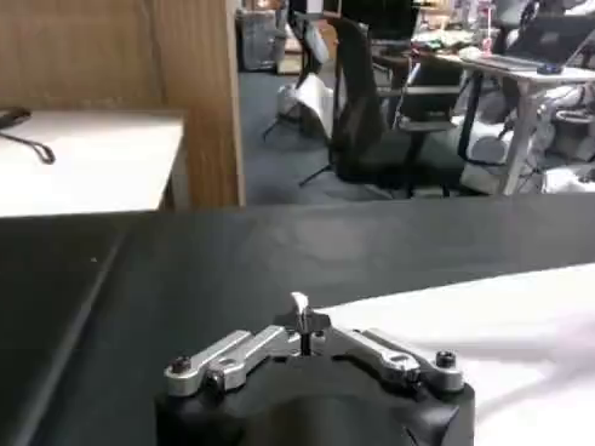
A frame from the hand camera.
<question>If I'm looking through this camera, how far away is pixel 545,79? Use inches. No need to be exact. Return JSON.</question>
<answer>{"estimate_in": 58}</answer>
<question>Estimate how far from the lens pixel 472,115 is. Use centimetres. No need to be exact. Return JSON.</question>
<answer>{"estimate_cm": 241}</answer>
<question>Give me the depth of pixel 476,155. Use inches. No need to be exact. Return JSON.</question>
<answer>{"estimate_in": 107}</answer>
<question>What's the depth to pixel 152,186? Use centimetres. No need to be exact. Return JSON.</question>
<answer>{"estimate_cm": 64}</answer>
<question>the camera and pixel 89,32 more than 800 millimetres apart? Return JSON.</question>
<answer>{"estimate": true}</answer>
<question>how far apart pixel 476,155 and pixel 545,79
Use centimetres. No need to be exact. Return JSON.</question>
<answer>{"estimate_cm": 129}</answer>
